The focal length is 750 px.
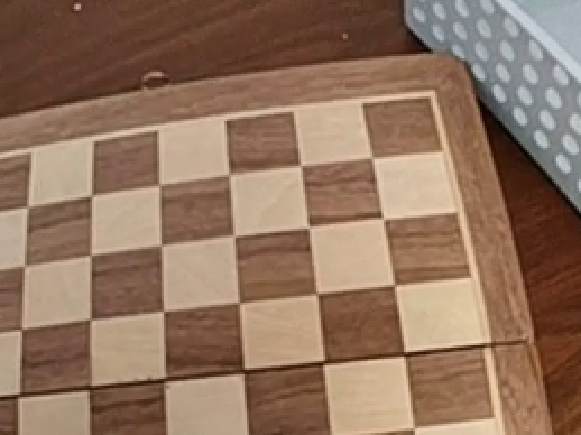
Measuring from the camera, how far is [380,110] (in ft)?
1.100

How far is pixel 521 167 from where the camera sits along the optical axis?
1.134 feet

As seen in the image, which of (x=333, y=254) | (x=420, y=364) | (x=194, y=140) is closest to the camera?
(x=420, y=364)

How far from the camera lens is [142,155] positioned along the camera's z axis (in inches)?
13.15

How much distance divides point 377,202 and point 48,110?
0.539 ft

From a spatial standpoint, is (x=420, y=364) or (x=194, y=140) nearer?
(x=420, y=364)

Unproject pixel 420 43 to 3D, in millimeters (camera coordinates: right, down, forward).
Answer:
(67, -91, 384)

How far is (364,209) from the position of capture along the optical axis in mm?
311

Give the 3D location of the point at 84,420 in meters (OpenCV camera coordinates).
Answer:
(-0.080, 0.078, 0.277)

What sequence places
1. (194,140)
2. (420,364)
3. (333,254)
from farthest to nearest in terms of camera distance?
(194,140) → (333,254) → (420,364)

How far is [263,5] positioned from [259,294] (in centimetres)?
18.3

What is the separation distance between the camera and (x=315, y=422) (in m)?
0.271

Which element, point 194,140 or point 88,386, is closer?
point 88,386

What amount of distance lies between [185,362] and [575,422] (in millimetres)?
161

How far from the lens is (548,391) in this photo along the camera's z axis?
0.295m

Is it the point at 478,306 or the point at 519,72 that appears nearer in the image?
the point at 478,306

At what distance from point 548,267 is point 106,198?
0.196 metres

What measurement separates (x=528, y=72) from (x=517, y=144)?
0.180 feet

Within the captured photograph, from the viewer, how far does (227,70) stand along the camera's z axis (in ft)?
1.265

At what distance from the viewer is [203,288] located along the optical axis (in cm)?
30.0

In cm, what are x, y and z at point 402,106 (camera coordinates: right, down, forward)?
(5.0, -5.0, 33.5)

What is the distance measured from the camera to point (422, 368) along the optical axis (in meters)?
0.277

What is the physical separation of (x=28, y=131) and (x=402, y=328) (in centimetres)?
19.8
